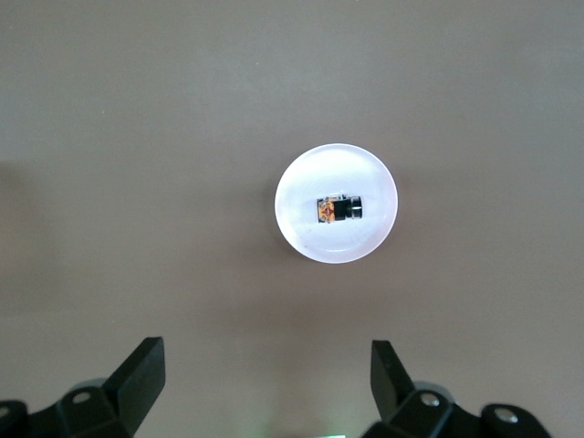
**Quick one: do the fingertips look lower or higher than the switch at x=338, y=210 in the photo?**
lower

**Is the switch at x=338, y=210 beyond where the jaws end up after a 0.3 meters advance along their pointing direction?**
yes

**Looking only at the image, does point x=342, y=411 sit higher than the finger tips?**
no

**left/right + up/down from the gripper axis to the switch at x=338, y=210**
0.080 meters to the right and 0.033 meters up

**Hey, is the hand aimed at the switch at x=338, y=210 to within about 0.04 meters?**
no

